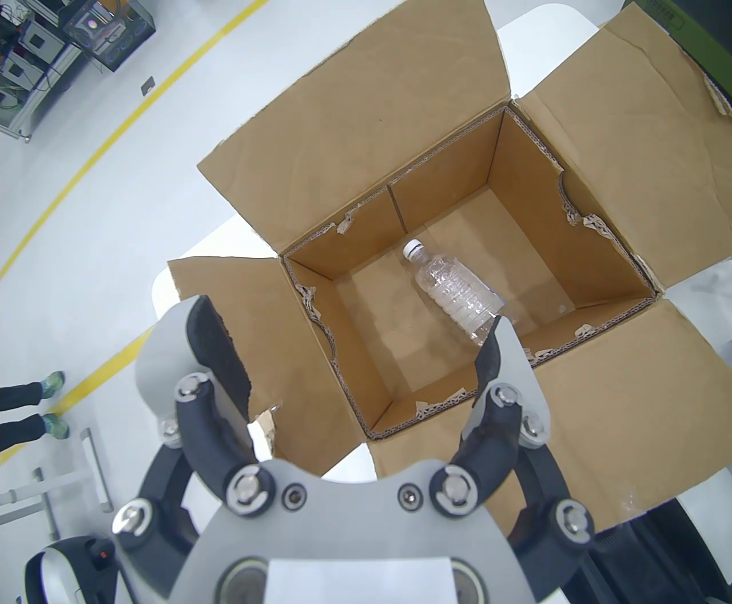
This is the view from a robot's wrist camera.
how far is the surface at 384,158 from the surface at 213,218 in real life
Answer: About 1.36 m.
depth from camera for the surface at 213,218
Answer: About 1.38 m.
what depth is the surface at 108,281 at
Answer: About 1.56 m.
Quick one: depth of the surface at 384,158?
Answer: About 0.29 m.
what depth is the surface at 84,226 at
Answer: About 1.70 m.
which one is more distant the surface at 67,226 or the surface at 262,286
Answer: The surface at 67,226.
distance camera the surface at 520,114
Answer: About 0.26 m.
